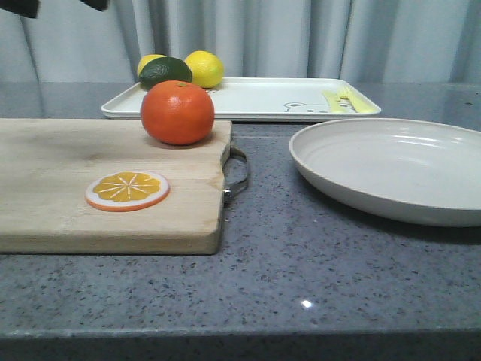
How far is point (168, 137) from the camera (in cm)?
33.8
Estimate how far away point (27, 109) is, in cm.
76.2
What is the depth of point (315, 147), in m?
0.369
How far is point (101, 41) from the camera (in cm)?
71.8
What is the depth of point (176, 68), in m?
0.579
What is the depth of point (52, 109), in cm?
79.6
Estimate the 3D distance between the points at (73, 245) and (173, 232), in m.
0.062
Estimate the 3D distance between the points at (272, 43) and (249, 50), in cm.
8.1
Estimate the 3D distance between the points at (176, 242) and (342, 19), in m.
0.653
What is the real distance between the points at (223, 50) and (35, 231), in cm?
59.6
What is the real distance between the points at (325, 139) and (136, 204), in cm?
21.8
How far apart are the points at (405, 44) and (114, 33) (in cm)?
59.7
